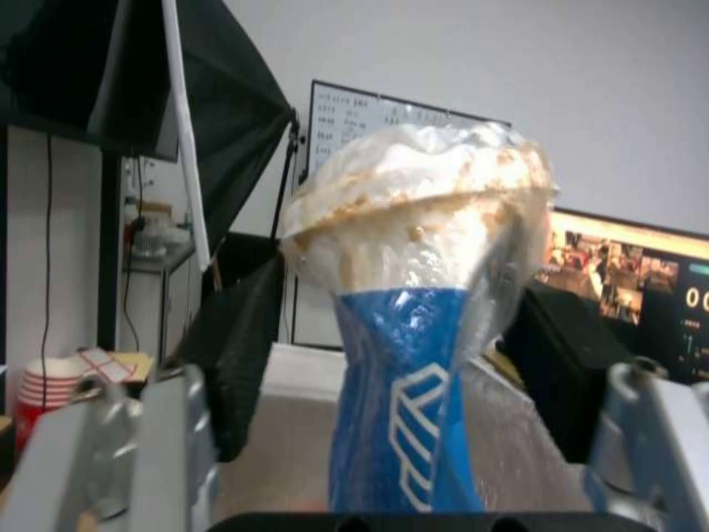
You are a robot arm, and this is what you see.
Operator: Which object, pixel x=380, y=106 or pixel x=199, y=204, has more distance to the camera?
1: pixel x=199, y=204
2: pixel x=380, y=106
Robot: 2
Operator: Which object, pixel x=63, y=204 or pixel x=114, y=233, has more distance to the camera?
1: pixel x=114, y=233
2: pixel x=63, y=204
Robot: 1
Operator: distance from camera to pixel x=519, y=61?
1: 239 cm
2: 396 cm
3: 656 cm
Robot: 1
